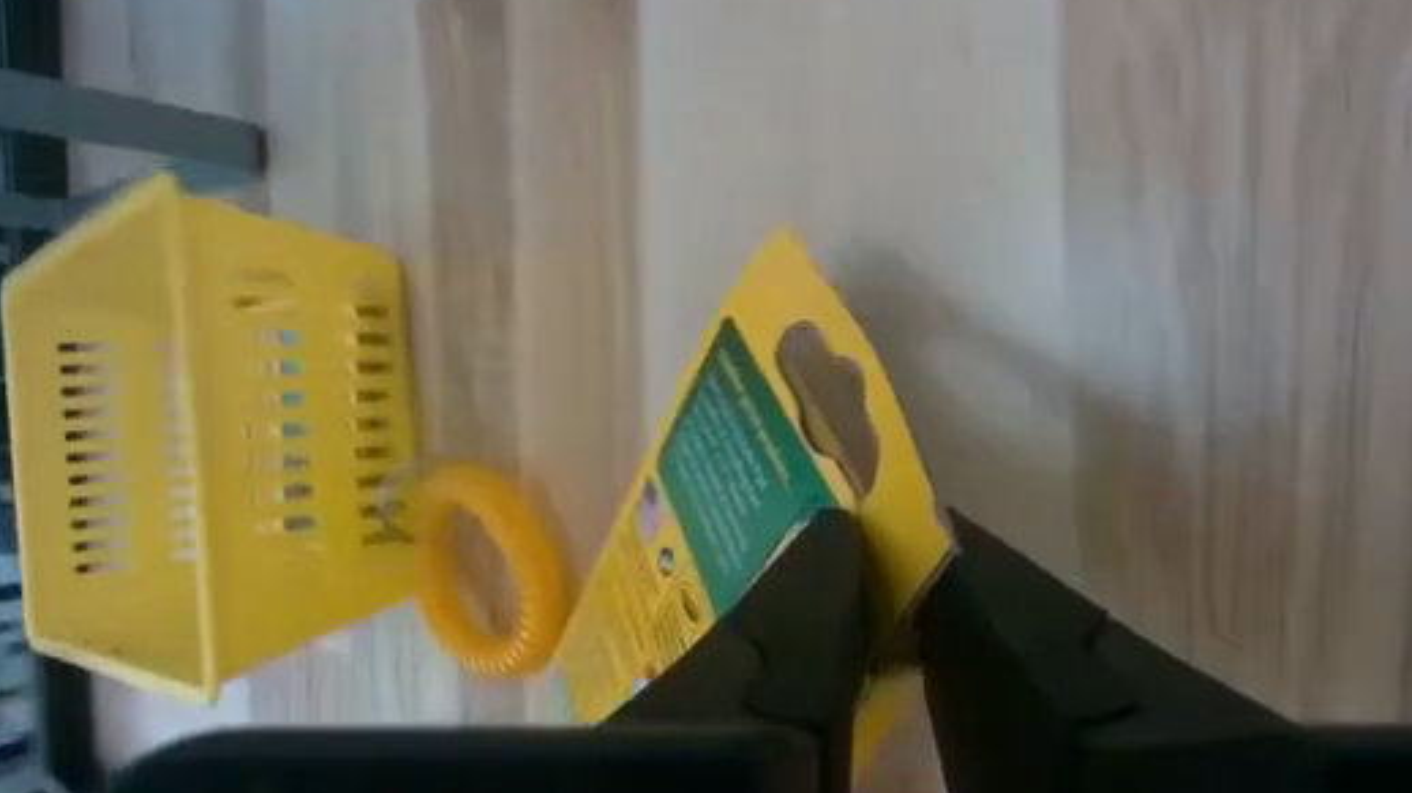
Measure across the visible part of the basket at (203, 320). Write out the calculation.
Real span ≈ 10.1 cm
Opposite edges: (196, 197), (230, 676)
Span in pixels = √((230 − 196)² + (676 − 197)²) = 480 px
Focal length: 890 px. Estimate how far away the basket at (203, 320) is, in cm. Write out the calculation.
Distance = focal length × real span ÷ span in pixels = 890 × 10.1 ÷ 480 = 18.7 cm
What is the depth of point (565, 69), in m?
0.19
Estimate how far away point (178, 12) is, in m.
0.32
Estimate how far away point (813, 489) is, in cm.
11.1
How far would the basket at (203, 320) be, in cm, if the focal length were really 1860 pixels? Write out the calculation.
Distance = focal length × real span ÷ span in pixels = 1860 × 10.1 ÷ 480 = 39.1 cm
